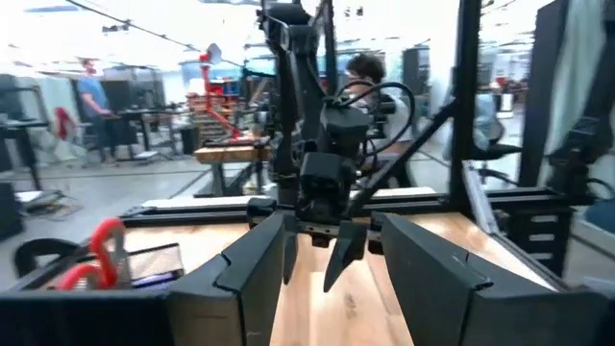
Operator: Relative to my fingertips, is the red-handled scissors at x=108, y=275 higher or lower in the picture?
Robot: Lower.
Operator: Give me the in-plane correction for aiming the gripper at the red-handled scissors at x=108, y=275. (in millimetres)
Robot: Left by 185mm, down by 117mm.
